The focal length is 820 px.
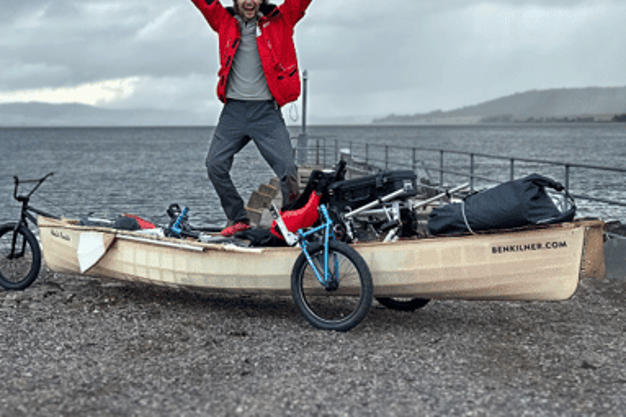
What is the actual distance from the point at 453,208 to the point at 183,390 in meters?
2.63

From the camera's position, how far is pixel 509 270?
21.2 ft

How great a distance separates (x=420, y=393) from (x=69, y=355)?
262 centimetres

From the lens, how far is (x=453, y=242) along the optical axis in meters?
6.46

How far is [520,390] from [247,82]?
370cm

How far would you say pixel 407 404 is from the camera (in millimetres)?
4958

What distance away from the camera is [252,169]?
2360 inches

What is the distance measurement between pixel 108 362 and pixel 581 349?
139 inches

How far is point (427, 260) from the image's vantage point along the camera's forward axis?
653 cm

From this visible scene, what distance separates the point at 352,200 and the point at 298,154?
24.3 m

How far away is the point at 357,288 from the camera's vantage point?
662 centimetres

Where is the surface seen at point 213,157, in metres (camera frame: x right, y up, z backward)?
(-0.95, 0.48, -7.77)

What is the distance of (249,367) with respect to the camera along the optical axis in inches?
226

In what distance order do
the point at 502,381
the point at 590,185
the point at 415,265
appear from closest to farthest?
the point at 502,381 < the point at 415,265 < the point at 590,185

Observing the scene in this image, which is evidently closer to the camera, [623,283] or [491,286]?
[491,286]

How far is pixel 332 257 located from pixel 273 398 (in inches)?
70.0

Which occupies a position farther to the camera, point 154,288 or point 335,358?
point 154,288

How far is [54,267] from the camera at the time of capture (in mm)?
8481

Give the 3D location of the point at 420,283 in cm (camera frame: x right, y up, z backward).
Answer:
(84, -59, -659)

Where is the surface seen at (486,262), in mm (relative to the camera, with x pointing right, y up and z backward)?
(1327, -408, -6477)

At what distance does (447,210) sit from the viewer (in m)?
6.60

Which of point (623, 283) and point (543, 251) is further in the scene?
point (623, 283)

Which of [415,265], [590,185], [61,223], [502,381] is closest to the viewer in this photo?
[502,381]
